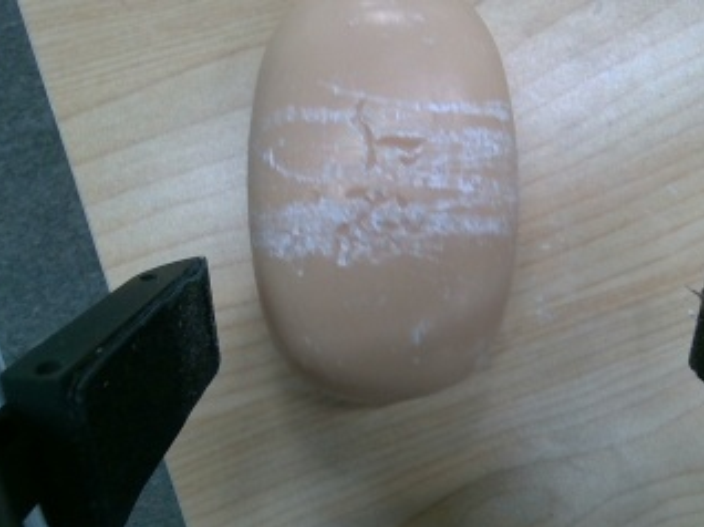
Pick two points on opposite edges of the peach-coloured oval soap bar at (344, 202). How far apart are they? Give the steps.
True size ≈ 5.5 cm
Edge pixels: (249, 202), (516, 202)
Apparent size = 516 - 249 = 267 px
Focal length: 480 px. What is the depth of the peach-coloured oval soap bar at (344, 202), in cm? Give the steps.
Depth = focal length * true size / apparent size = 480 * 5.5 / 267 = 9.9 cm
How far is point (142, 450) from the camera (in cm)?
6.7
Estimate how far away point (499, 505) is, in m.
0.12
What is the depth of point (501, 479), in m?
0.12
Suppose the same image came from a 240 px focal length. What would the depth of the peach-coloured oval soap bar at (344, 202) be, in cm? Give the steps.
Depth = focal length * true size / apparent size = 240 * 5.5 / 267 = 4.9 cm
